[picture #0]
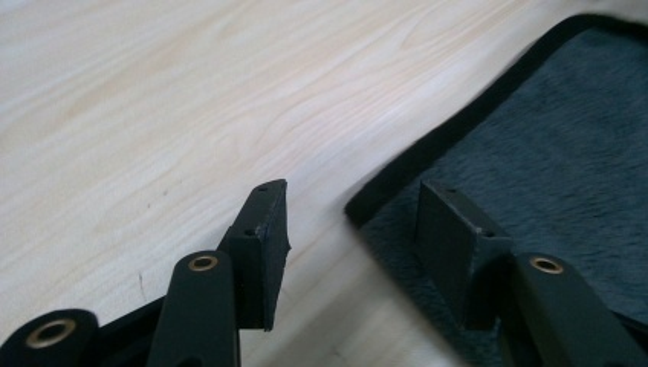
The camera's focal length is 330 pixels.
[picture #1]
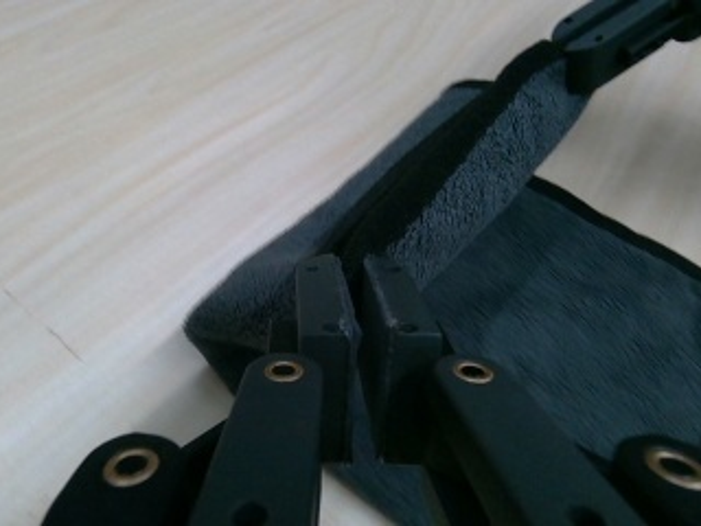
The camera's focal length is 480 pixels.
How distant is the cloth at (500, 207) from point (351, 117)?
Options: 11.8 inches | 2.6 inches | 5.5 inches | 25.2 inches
5.5 inches

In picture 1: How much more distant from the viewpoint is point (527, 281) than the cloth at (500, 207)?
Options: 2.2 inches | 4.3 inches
2.2 inches

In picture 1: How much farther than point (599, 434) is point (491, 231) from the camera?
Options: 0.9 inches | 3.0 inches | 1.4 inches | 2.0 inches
2.0 inches

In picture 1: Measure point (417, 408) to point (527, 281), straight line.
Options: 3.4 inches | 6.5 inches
6.5 inches

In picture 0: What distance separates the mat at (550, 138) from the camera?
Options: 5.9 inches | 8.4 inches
5.9 inches

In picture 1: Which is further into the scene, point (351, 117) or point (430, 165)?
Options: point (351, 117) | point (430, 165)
point (351, 117)

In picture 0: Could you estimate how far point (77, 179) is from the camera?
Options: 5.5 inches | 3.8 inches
5.5 inches

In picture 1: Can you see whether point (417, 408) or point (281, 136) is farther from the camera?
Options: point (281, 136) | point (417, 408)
point (281, 136)

